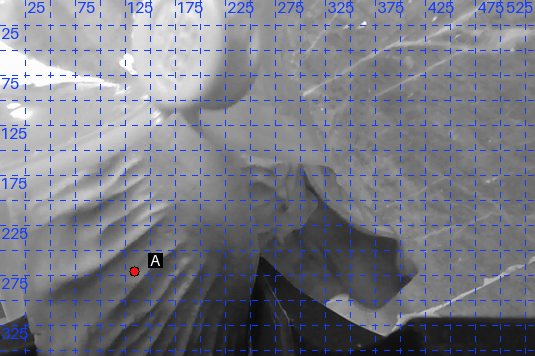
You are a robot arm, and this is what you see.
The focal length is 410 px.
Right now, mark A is 56 mm from the gripper tips.
